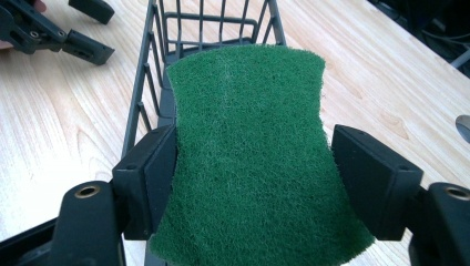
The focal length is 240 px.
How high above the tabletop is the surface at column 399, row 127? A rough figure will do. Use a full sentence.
The surface at column 399, row 127 is 0 cm above the tabletop.
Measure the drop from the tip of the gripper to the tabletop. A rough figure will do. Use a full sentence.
To bring its tips level with the tabletop, the hand must descend 11 cm.
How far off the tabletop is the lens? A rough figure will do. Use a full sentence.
The camera is 21 cm above the tabletop.
